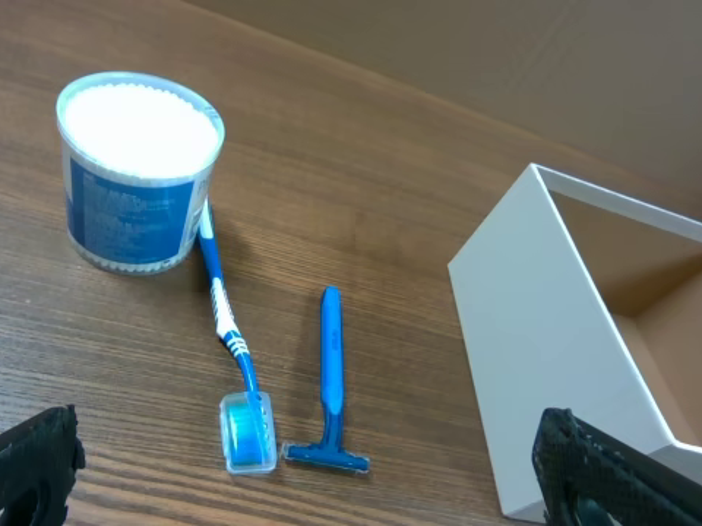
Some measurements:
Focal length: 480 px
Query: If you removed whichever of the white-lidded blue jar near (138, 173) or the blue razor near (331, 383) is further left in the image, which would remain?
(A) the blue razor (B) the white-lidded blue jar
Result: A
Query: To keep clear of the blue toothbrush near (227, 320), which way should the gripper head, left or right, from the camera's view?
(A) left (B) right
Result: B
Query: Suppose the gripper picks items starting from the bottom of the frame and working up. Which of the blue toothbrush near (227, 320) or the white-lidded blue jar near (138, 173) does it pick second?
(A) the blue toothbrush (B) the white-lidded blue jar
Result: B
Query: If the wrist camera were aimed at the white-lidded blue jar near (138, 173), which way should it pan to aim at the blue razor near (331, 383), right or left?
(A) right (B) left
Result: A
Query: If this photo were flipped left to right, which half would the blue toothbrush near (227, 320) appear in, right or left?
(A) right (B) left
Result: A
